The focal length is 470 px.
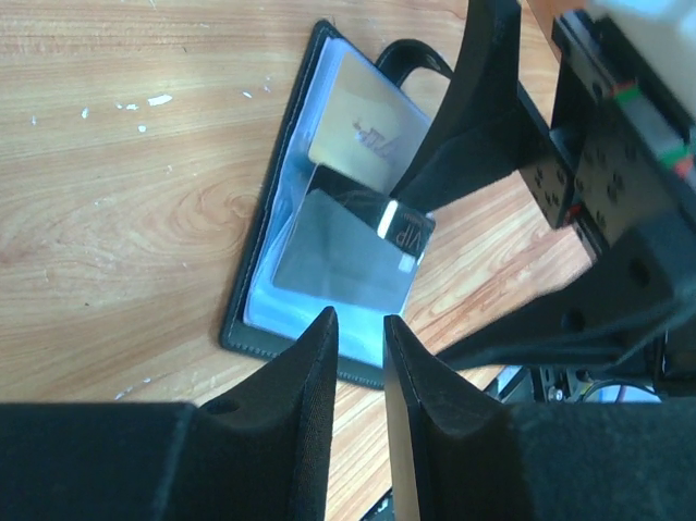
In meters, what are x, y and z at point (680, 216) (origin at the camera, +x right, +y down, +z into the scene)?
(0.083, -0.011, 0.113)

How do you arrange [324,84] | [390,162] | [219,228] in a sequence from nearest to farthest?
1. [219,228]
2. [324,84]
3. [390,162]

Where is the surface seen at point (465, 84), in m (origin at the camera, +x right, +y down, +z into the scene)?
(0.046, -0.069, 0.182)

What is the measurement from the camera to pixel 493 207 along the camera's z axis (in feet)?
1.12

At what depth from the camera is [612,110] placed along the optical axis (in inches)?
5.13

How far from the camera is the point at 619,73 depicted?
0.14 metres

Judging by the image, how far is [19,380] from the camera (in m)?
0.14

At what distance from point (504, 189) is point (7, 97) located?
1.005 ft

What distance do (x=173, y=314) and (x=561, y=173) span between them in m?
0.16

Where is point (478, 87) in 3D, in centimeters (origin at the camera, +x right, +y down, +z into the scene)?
(5.0, -6.6, 17.7)

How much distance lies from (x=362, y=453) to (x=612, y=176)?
173 mm

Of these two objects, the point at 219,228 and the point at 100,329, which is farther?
the point at 219,228

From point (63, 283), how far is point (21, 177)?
0.110 ft

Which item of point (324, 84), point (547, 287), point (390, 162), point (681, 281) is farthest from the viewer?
point (547, 287)

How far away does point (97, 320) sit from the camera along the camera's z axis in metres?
0.15

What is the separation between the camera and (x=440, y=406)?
0.08 meters

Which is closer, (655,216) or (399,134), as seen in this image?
(655,216)

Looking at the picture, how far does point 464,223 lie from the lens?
312mm

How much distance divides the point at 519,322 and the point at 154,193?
137mm

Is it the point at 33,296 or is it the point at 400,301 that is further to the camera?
the point at 400,301

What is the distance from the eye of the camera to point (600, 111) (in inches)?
5.41

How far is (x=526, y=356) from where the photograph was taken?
0.595 ft

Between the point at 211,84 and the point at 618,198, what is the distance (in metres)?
0.15
